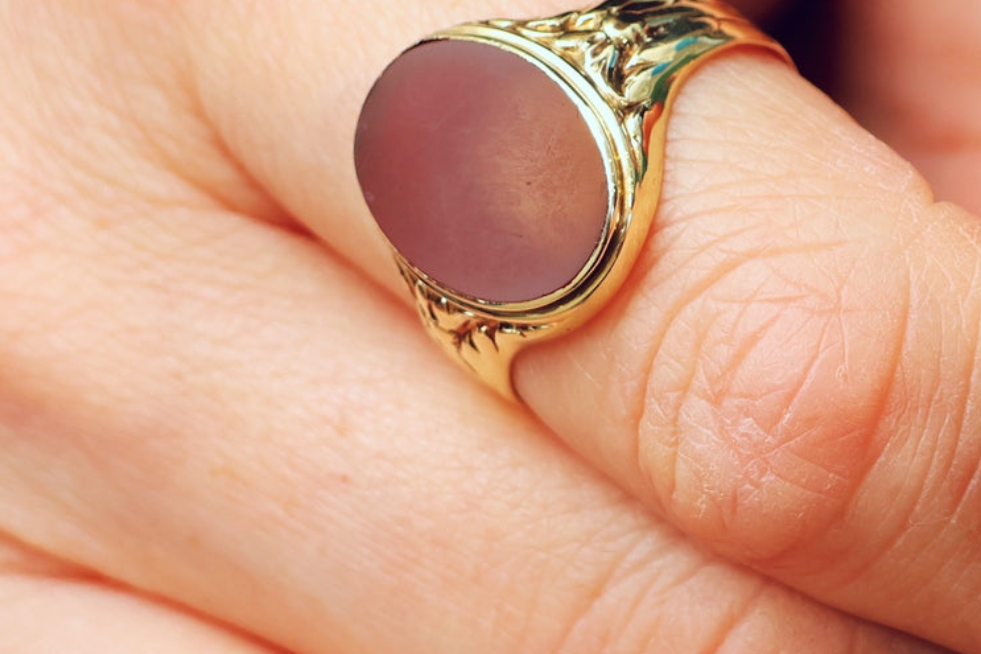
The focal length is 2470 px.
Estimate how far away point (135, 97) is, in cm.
12.6
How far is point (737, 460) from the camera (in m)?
0.109
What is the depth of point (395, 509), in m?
0.120
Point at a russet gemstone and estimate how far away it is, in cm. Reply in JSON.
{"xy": [479, 172], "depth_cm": 11.0}
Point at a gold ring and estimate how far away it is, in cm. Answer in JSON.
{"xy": [531, 163], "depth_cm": 10.9}
